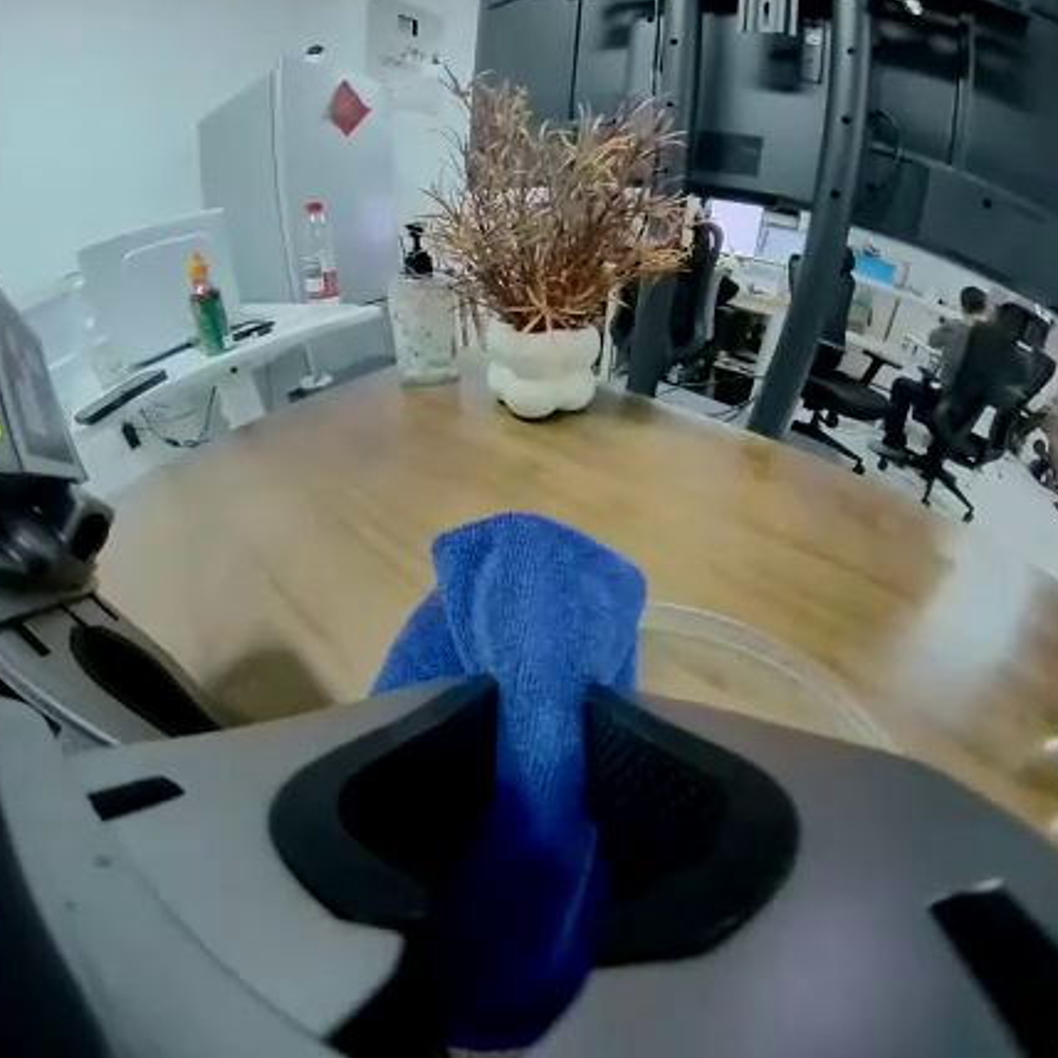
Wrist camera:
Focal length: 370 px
The width across the white vase works out to 10 centimetres.
From the camera's viewpoint, the closer of the blue cloth and the plate is the blue cloth.
From where the picture was taken, the white vase is about 31 centimetres away.
